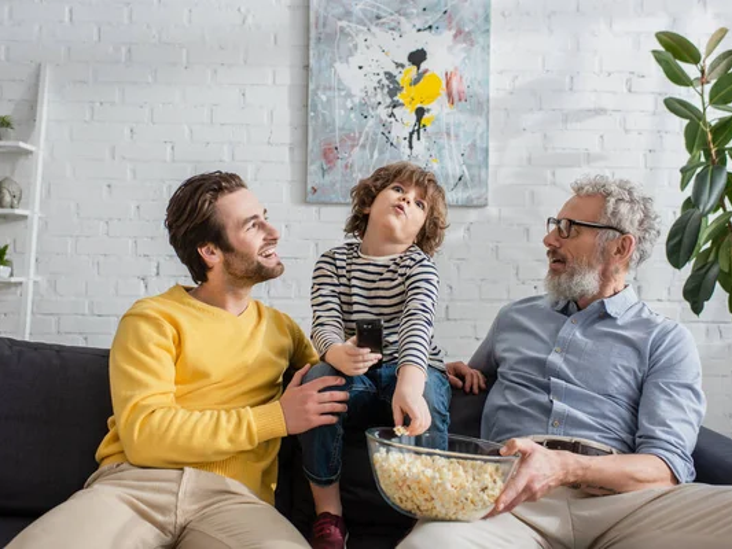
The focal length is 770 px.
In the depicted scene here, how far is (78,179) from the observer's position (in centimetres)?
362

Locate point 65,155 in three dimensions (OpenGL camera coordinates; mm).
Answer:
(-1411, 557, -3629)

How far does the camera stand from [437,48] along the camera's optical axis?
11.8 feet

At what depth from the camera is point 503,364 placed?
80.2 inches

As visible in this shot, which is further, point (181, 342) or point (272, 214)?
point (272, 214)

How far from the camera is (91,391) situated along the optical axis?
1852 millimetres

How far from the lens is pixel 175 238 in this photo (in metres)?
1.90

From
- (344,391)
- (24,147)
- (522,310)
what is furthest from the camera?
(24,147)

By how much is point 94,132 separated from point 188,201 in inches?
78.4

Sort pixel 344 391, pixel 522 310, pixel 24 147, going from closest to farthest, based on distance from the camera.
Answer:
1. pixel 344 391
2. pixel 522 310
3. pixel 24 147

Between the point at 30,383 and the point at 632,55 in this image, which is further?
the point at 632,55

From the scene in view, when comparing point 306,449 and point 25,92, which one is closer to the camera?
point 306,449

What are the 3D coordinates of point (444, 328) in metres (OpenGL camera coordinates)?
(0.36, -0.25, -3.60)

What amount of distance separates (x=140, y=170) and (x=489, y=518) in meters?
2.60

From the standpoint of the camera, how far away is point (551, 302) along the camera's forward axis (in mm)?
2088

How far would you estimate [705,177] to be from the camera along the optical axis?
117 inches

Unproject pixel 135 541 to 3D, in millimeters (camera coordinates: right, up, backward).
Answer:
(-447, -518, -1501)

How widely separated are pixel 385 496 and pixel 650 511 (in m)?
0.57

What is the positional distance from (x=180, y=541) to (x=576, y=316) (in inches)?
43.6

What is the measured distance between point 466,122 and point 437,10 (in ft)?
1.76

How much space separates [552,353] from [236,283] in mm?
809

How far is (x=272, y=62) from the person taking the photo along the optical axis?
11.9 feet

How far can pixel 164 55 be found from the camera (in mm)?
3611
